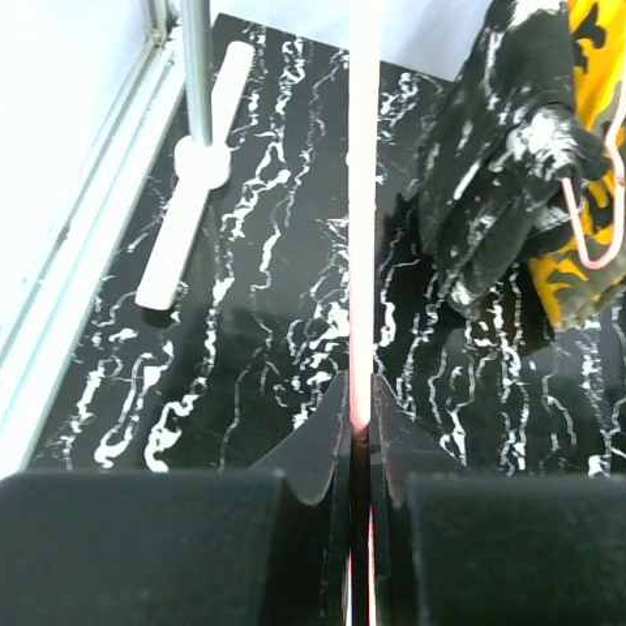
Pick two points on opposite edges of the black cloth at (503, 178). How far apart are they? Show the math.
Actual size ≈ 24.9 cm
Opposite edges: (447, 297), (571, 39)
Size in pixels = √((571 - 447)² + (297 - 39)²) = 286 px
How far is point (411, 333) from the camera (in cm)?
54.9
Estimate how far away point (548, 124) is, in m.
0.351
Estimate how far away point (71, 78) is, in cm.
51.4
